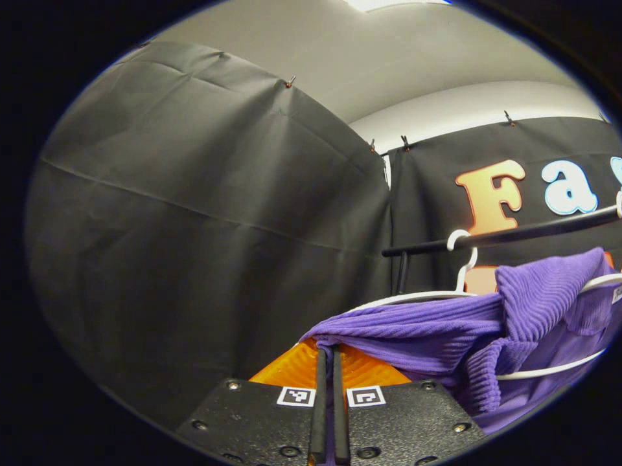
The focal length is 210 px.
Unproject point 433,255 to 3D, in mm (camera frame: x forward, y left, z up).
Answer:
(656, -445, -95)

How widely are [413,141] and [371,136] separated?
0.980 metres

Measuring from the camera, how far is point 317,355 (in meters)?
0.100

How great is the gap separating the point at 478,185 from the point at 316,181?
577mm

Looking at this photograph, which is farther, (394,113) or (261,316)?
(394,113)

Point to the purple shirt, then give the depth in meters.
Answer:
(436, 330), 0.084 meters

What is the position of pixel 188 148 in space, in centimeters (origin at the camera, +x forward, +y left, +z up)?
(36.4, 27.6, 21.0)

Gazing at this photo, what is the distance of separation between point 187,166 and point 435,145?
982 millimetres

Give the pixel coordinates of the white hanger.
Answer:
(547, 373)

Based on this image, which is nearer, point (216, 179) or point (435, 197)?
point (216, 179)

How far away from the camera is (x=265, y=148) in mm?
501

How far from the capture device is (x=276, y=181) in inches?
20.32

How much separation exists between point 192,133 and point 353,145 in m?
0.639

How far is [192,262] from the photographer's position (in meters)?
0.358

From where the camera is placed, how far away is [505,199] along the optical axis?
0.439 meters

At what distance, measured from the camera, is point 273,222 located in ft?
1.627

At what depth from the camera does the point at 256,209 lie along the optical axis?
18.46 inches

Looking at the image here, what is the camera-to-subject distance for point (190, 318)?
0.330 m

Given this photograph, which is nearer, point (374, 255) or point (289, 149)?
point (289, 149)
